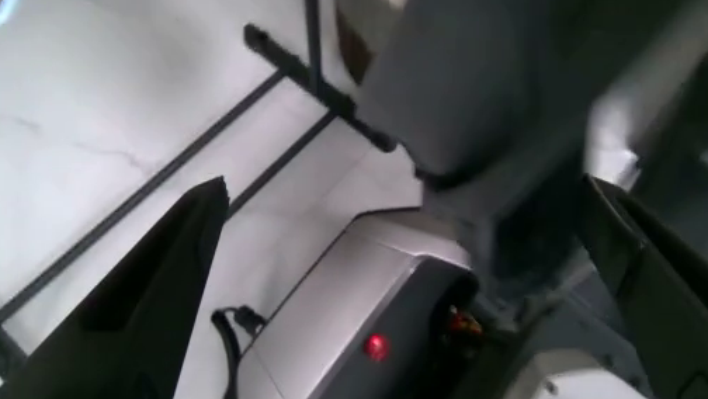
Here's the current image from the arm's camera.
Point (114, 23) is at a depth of 0.984 m.
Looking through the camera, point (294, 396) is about 0.501 m away.
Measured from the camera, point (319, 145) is 0.902 m away.
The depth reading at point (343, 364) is 0.520 m.
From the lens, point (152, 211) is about 0.831 m away.
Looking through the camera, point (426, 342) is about 0.575 m away.
